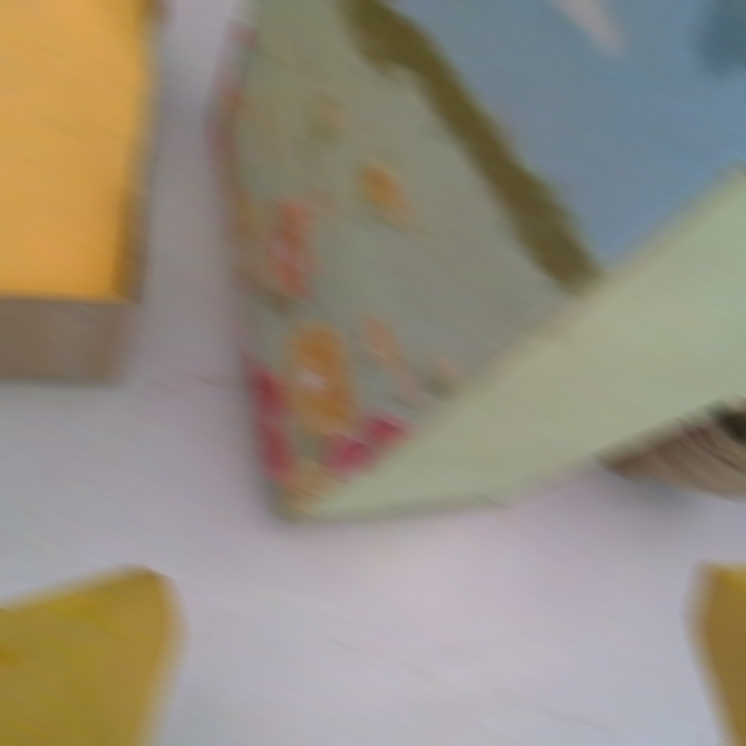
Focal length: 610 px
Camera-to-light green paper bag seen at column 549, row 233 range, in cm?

Roughly 13.1 centimetres.

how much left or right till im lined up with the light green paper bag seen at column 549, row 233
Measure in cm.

About 2.5 centimetres right.

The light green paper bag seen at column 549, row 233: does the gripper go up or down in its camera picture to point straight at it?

Camera frame says up.

